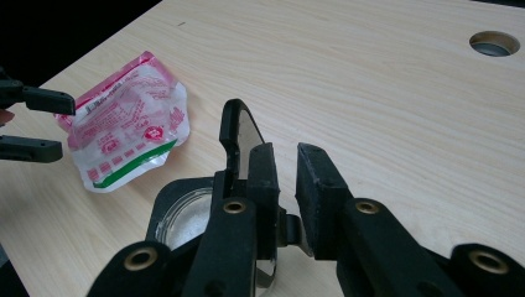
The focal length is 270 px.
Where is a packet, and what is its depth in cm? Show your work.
Location: (128, 126)
Edges: (74, 163), (184, 86)
Apparent span = √((184 − 74)² + (163 − 86)²) = 134 px
True span ≈ 14.9 cm
Distance from the camera = focal length × true span ÷ apparent span = 270 × 14.9 ÷ 134 = 30.0 cm
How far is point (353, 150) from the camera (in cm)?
27.6
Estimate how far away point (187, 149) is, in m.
0.314
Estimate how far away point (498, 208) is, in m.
0.222
